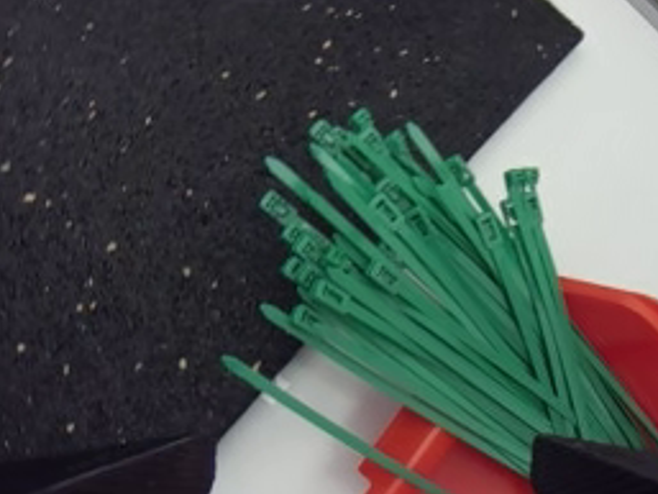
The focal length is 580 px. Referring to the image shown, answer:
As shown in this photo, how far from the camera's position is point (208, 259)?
29.7 cm

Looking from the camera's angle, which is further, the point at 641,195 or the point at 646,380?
the point at 641,195

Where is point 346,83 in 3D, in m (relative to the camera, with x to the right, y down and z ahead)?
(0.009, -0.095, 0.328)

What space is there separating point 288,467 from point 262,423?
2.7 centimetres

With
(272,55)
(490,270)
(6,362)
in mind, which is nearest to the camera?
(490,270)

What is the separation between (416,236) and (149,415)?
162mm

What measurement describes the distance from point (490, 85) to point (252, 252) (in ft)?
0.576

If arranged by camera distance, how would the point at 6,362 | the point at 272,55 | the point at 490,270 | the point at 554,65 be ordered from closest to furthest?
the point at 490,270
the point at 6,362
the point at 272,55
the point at 554,65

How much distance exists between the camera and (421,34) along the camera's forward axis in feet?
1.119

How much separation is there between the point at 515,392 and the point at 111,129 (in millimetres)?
251

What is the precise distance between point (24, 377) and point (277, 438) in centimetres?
14.0

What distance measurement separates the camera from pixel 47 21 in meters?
0.316

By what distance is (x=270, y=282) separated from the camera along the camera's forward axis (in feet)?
0.979

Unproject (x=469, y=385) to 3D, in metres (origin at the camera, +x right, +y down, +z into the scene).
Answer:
(0.060, 0.059, 0.238)

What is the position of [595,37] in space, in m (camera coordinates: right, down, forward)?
(0.191, -0.159, 0.377)

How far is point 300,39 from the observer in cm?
33.1

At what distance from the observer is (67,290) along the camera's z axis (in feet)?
0.936

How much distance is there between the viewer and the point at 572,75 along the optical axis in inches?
14.39

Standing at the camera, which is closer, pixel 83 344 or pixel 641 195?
pixel 83 344

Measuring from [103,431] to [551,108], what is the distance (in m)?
0.331

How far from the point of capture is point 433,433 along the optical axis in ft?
0.774

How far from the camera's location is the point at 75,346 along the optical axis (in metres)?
0.280

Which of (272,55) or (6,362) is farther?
(272,55)
